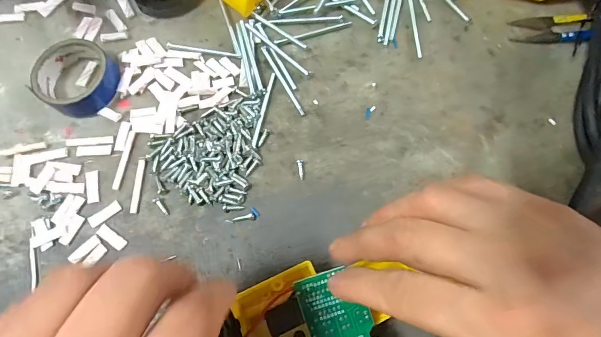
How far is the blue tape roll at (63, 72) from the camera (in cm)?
25.2
